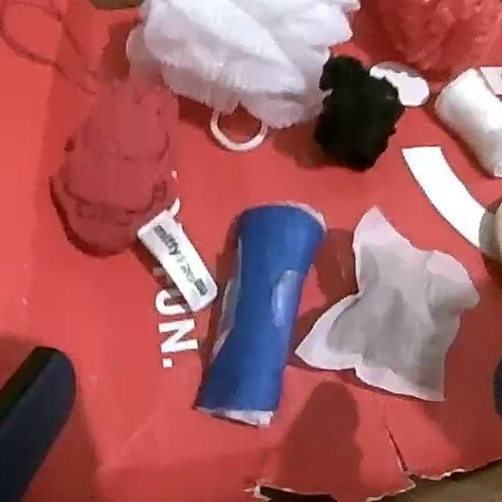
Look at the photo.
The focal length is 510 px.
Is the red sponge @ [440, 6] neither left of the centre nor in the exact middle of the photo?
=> Yes
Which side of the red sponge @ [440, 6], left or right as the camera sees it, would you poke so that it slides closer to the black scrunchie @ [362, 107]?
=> Right
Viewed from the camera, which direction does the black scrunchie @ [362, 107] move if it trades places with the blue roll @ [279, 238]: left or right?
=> Left
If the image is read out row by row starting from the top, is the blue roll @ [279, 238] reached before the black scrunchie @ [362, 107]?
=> No
